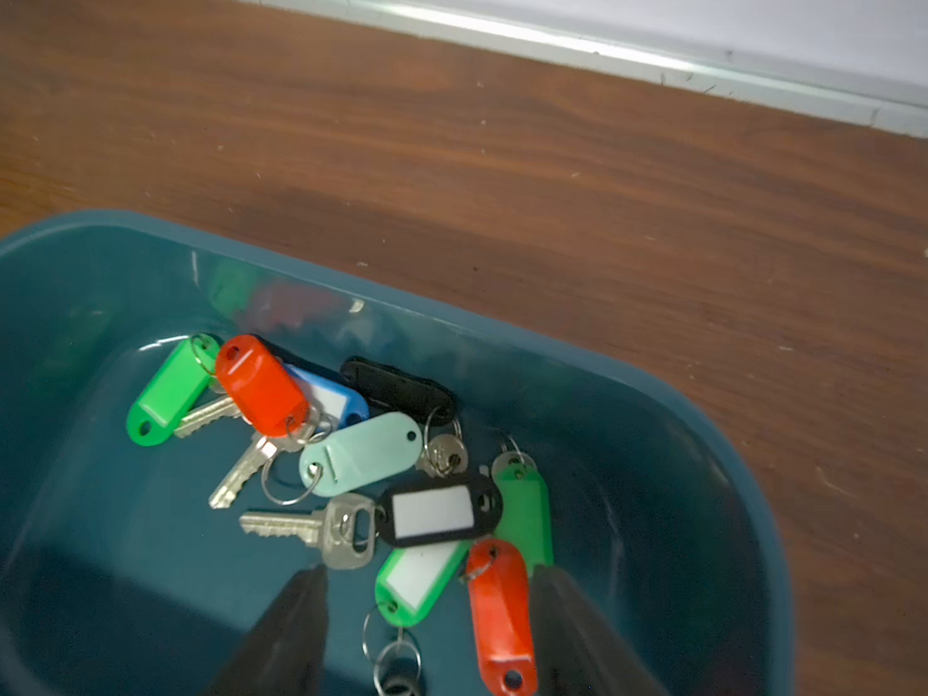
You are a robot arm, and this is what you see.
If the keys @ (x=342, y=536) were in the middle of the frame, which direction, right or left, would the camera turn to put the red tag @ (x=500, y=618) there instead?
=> Right
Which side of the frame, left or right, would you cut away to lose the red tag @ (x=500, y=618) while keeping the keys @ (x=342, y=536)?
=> Right
